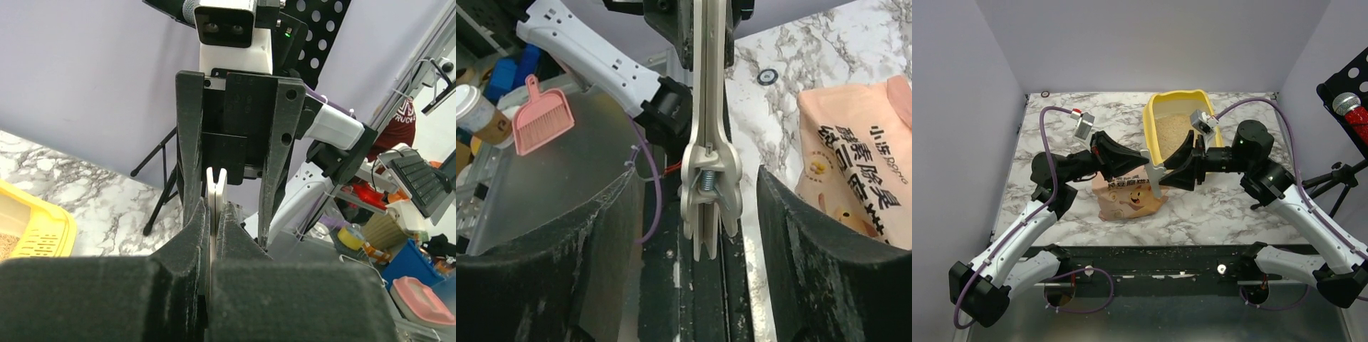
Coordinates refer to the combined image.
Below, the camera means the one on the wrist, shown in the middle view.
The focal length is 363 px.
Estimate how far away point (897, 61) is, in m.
0.594
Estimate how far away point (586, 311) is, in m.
0.084
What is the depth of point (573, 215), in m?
0.098
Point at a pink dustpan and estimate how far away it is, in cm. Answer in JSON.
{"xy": [542, 118], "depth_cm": 81.5}
